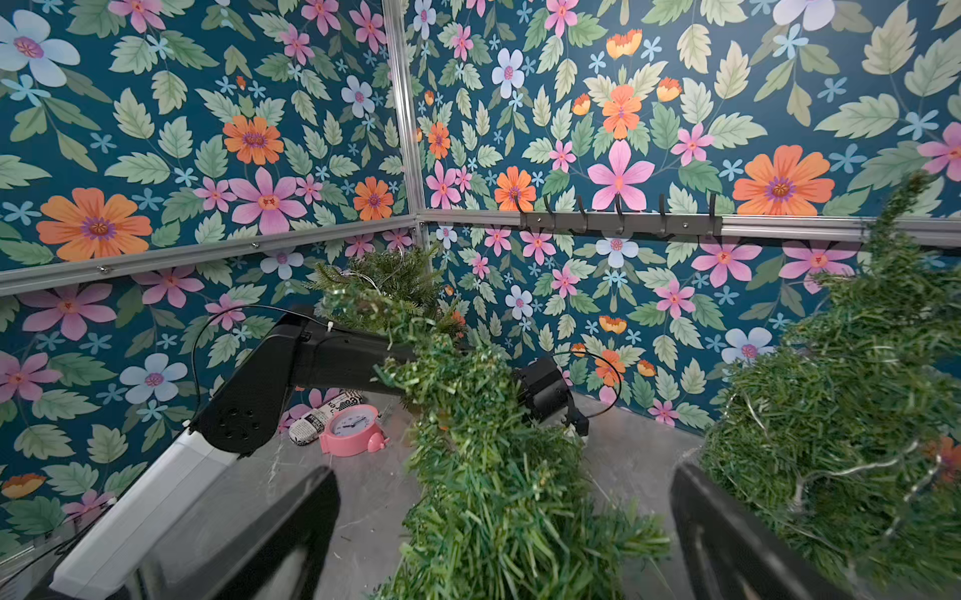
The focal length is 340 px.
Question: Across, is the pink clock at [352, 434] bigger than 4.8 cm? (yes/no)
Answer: Yes

